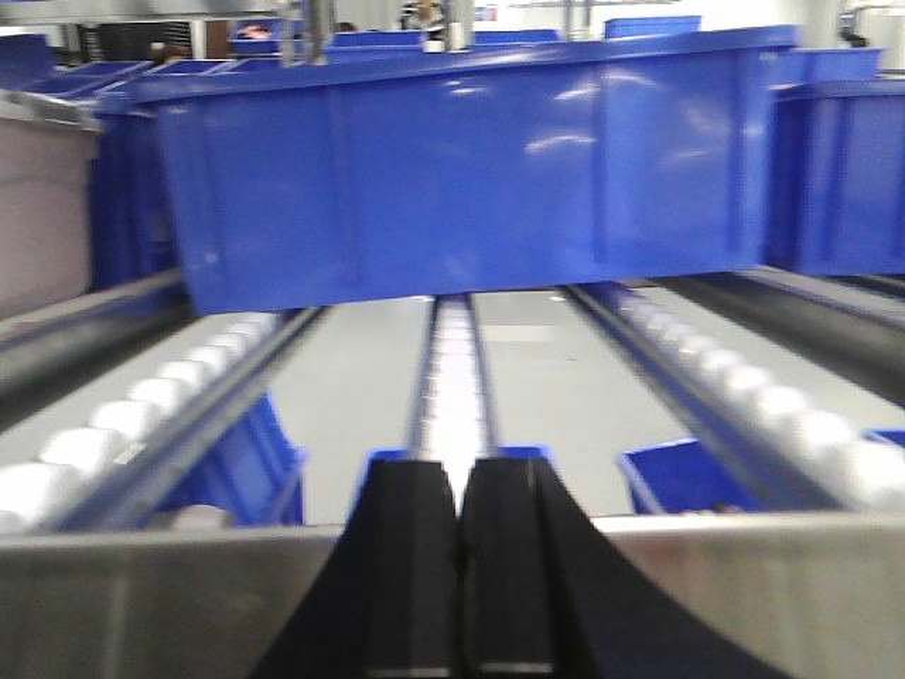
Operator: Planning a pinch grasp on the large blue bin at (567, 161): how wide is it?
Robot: Approximately 0.169 m
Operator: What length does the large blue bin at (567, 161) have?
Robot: Approximately 0.437 m
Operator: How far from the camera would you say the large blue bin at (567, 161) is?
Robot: Approximately 0.517 m
